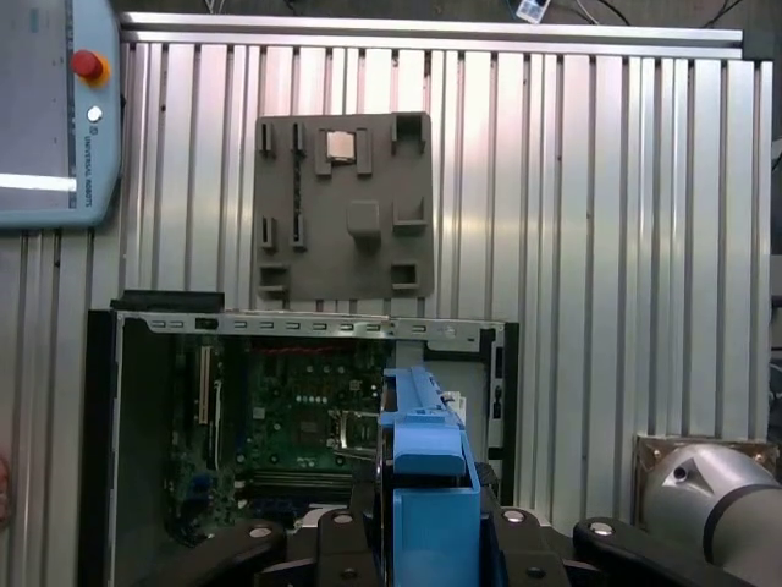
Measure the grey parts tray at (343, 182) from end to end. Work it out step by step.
Real size ≈ 21.5 cm
Endpoints: (341, 116), (344, 298)
Size in the image = √((344 − 341)² + (298 − 116)²) = 182 px
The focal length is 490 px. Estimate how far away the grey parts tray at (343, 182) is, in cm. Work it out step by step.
Distance from the camera = focal length × real size ÷ size in the image = 490 × 21.5 ÷ 182 = 57.9 cm
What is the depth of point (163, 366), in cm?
52.2
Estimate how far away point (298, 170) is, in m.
0.569
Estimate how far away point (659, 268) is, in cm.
57.8
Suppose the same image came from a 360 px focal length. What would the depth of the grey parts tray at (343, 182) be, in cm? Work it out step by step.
Distance from the camera = focal length × real size ÷ size in the image = 360 × 21.5 ÷ 182 = 42.5 cm
